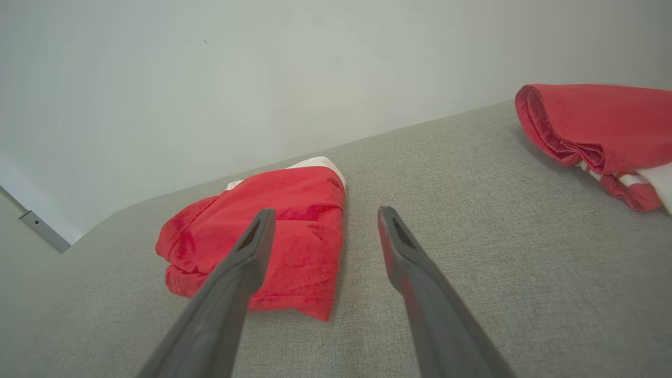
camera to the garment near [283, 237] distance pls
Somewhere near 19.6 cm.

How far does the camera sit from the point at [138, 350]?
Estimated at 21.7 cm.

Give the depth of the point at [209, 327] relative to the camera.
It's about 5.9 cm away.

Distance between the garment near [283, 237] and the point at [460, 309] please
Best guess: 15.0 cm.

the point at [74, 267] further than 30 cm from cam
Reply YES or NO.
YES

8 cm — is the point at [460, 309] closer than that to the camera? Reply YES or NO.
YES

